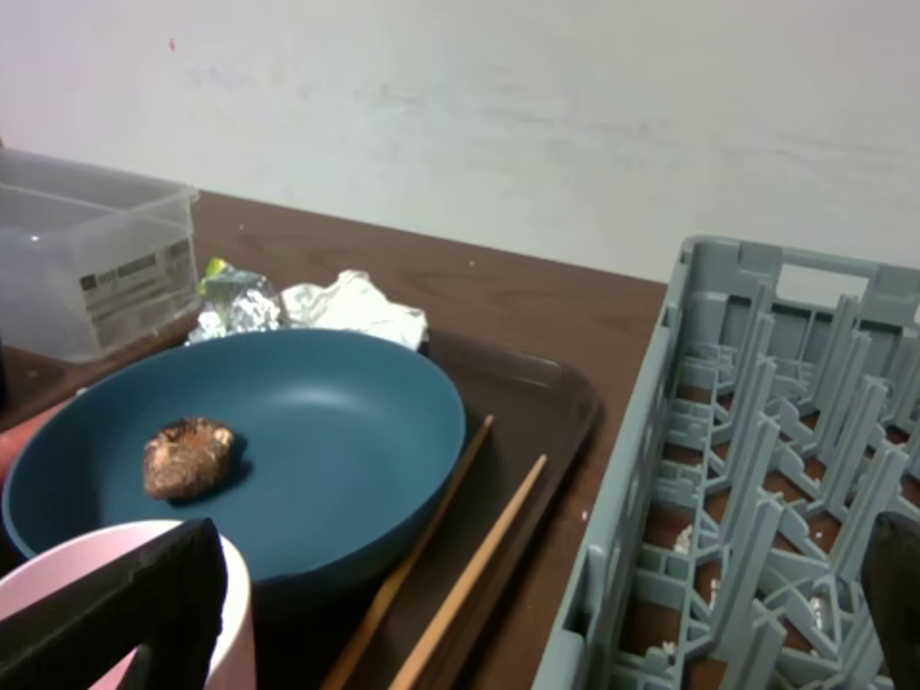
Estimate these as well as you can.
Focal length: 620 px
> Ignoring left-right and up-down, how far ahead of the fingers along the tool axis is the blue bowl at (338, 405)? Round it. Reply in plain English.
Along the gripper's pointing direction, the blue bowl at (338, 405) lies ahead of the fingertips by 26 centimetres.
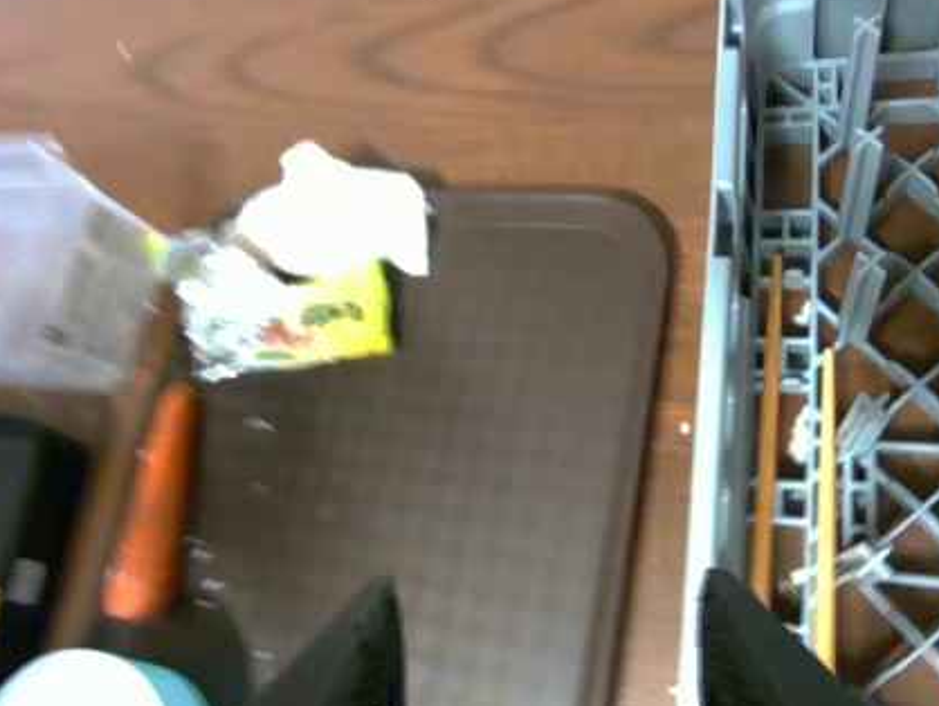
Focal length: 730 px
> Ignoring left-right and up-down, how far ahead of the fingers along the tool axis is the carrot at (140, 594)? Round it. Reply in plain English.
Along the gripper's pointing direction, the carrot at (140, 594) lies ahead of the fingertips by 23 centimetres.
